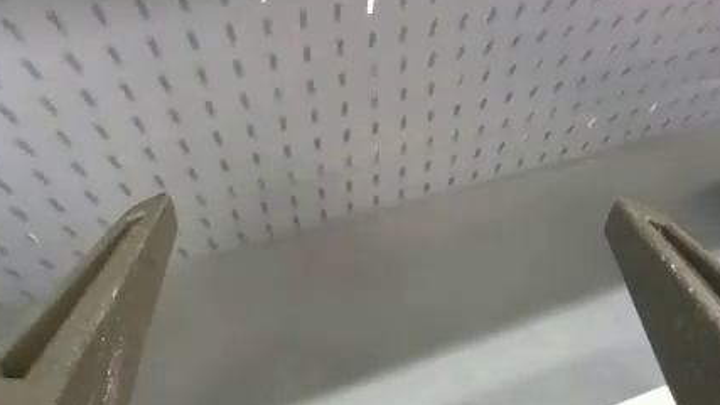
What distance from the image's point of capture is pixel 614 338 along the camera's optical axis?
1.303 ft

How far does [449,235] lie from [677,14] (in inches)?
11.34

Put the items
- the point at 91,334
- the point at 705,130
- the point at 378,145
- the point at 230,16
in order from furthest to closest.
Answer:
the point at 705,130, the point at 378,145, the point at 230,16, the point at 91,334

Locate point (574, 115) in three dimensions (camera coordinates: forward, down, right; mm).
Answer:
(539, -83, 206)

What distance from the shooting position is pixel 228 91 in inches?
16.40

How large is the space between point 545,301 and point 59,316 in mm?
399

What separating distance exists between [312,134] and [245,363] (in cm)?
18.8

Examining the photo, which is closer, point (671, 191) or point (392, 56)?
point (392, 56)

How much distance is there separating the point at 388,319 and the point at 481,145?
7.59 inches

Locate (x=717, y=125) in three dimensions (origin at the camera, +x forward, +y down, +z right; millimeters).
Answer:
(615, -83, 393)

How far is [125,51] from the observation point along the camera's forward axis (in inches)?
15.06

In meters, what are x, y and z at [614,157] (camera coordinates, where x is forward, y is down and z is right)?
(0.584, -0.046, 0.266)

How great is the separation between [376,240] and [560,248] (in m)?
0.161

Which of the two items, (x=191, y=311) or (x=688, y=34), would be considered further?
(x=688, y=34)

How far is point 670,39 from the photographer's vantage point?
1.732 ft

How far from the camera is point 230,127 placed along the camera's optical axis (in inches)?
17.02

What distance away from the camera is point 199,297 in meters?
0.462

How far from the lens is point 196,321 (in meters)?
0.440

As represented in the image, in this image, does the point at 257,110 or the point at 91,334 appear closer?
the point at 91,334

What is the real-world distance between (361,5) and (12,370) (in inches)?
14.81

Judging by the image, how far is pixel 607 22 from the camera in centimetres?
49.4

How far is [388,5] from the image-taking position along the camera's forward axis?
1.374ft

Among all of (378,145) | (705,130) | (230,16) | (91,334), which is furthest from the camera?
(705,130)
